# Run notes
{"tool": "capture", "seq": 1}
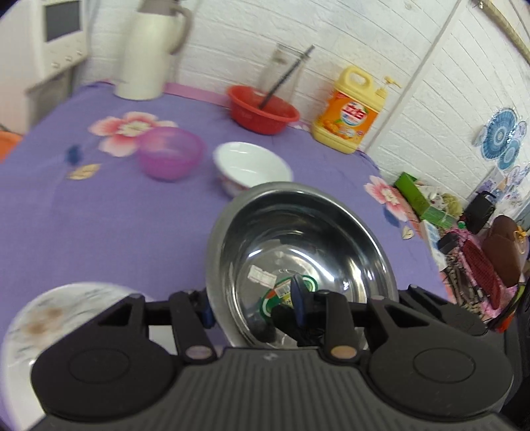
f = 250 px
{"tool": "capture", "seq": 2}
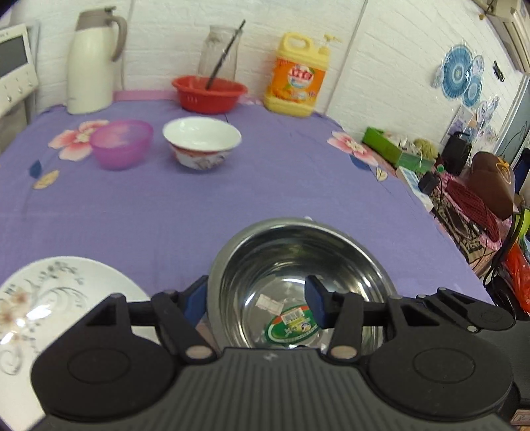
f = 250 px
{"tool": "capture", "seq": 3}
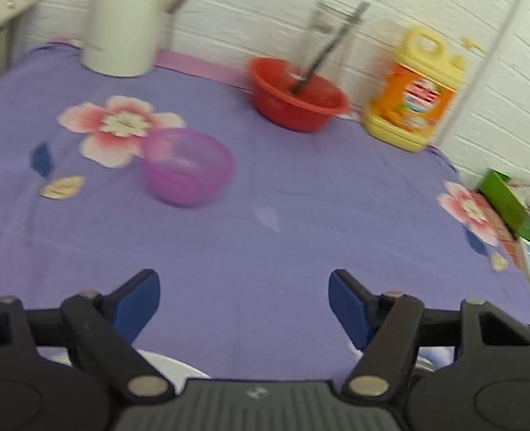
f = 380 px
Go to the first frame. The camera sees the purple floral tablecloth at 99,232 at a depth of 22.9 cm.
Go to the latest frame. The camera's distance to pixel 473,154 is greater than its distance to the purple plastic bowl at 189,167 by 45.7 cm.
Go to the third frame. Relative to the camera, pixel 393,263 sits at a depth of 44.5 cm.
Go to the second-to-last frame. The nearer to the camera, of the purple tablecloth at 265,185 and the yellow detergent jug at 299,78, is the purple tablecloth.
